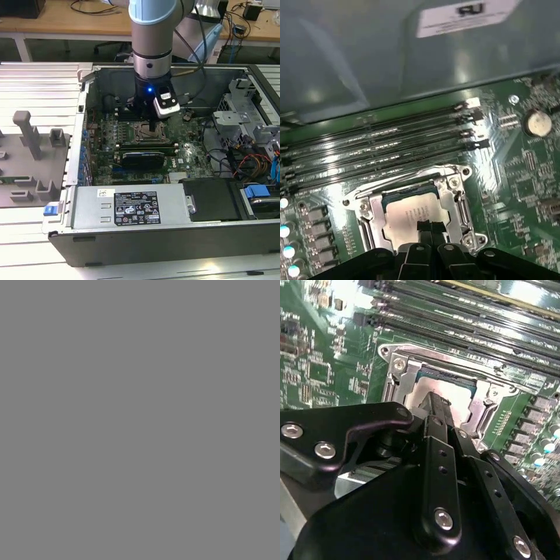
1. What's the distance to the green board at pixel column 534, row 181 from the camera position?
Roughly 19 centimeters from the viewpoint.
2. Next, the distance between the spot at column 498, row 218 and the green board at pixel column 534, row 181.
Best guess: 4 centimeters.
3. Is the cpu at pixel column 408, row 213 more distant from the camera than 8 centimeters? (Y/N)
Y.
4. am i right that the spot at column 427, row 202 is further from camera than the spot at column 434, row 255
(Y/N)
Y.
5. Distance from camera to the spot at column 498, row 218 minus distance to the spot at column 314, row 56: what is it?
By about 11 centimeters.
6. What distance separates the spot at column 290, row 152 from the camera?
Somewhere near 17 centimeters.
7. The spot at column 408, row 72 is how far from the camera?
Looks like 11 centimeters.
